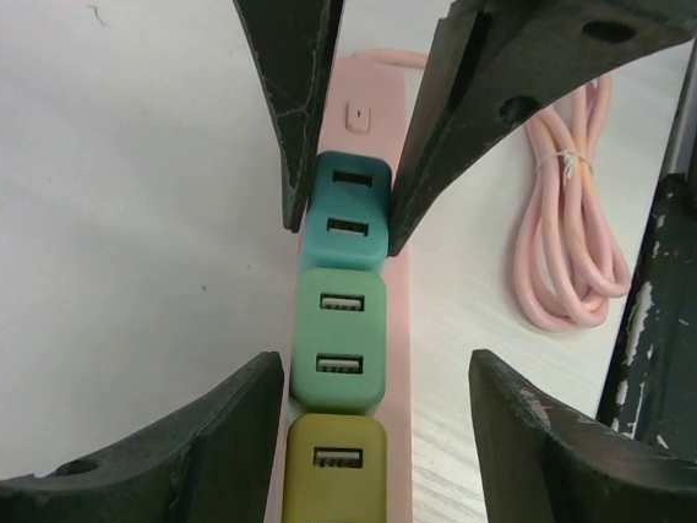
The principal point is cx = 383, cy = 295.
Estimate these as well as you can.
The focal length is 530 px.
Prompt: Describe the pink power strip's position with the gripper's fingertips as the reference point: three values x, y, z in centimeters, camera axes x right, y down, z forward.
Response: [-0.6, -10.2, 8.9]

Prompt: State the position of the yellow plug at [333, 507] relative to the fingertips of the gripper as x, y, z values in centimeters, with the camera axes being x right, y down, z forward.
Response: [-1.0, 3.2, -2.4]

